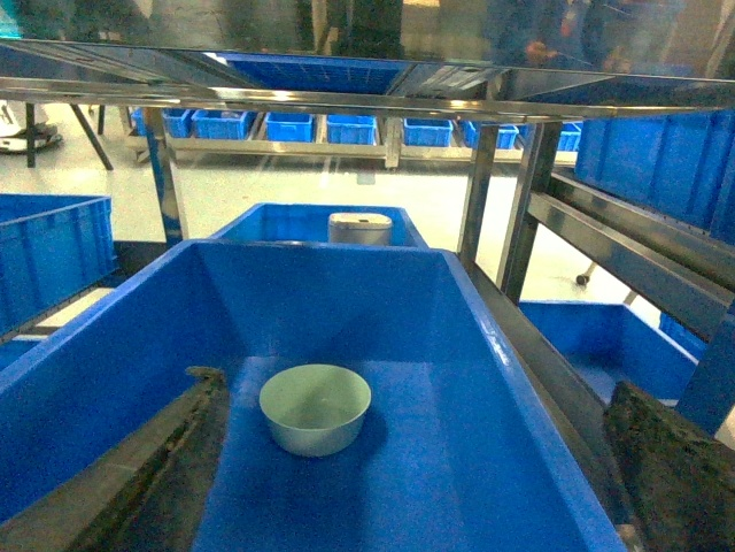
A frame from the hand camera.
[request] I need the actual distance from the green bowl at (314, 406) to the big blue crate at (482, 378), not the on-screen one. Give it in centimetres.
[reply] 23.7 cm
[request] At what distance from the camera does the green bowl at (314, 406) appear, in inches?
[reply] 21.4 in
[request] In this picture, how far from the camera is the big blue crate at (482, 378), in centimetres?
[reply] 38.2 cm
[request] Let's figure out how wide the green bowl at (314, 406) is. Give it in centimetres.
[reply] 11.2 cm
